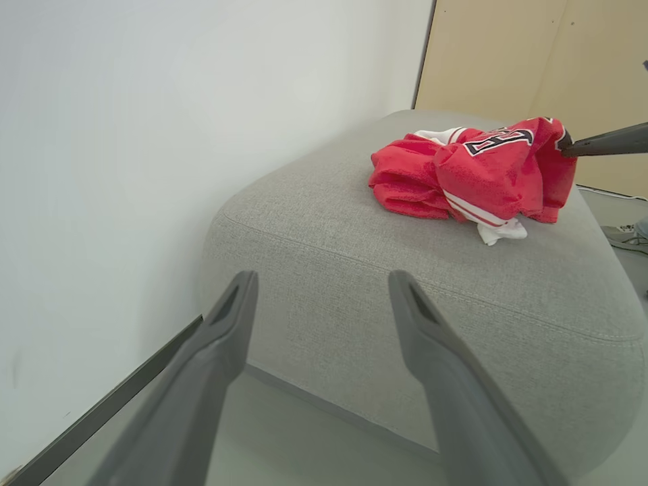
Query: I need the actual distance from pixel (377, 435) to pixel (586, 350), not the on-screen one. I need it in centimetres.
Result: 31.4
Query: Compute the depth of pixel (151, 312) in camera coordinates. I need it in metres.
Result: 0.527
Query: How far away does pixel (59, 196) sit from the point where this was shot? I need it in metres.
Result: 0.346
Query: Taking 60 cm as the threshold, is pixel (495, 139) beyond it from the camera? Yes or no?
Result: no
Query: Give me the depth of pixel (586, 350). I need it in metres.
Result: 0.291
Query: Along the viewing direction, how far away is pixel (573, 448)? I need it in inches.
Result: 12.4
